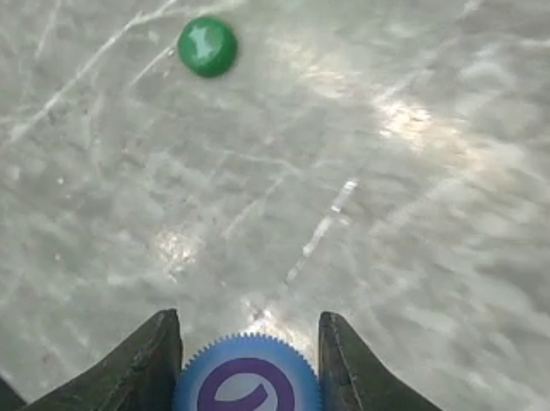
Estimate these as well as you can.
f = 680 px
A curtain is lowered over the photo from its top edge. Which of the blue cap at (249,405) or the green cap at (208,40) gets covered first?
=> the green cap
If a cord tied at the lens exactly reached the green cap at (208,40), would it be too short for the blue cap at (249,405)?
=> no
